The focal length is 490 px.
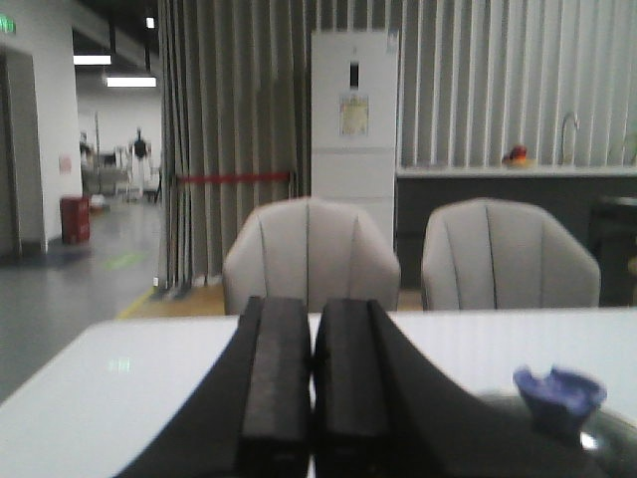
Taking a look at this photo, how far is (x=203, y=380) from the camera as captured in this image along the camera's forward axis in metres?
0.083

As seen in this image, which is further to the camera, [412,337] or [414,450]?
[412,337]

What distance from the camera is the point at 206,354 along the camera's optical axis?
725 mm

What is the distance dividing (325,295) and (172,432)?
1302 millimetres

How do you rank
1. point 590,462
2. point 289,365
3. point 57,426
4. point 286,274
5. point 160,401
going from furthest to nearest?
point 286,274 → point 160,401 → point 57,426 → point 289,365 → point 590,462

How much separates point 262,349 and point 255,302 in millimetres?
19

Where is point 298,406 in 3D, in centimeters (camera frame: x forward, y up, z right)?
(8.1, -3.1, -0.3)

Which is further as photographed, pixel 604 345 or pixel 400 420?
pixel 604 345

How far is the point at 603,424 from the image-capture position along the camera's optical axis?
38.0 centimetres

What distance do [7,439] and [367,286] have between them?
3.010ft

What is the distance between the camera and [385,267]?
1.284 meters

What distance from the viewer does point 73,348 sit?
726mm

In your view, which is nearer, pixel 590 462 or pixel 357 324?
pixel 590 462

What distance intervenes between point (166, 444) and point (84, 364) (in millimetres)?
699

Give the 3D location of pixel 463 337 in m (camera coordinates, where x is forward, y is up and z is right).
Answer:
(0.807, -0.198, 0.237)

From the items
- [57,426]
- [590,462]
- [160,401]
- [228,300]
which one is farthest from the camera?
[228,300]

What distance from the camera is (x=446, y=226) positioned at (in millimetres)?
1368

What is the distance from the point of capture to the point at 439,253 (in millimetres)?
1309

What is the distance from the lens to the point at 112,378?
638 mm

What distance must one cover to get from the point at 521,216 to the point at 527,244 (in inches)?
3.21

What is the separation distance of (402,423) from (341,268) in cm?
128.1

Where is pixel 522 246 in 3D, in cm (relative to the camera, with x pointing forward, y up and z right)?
(137.4, -8.3, 56.7)

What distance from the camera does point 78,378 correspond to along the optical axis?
63.1 centimetres
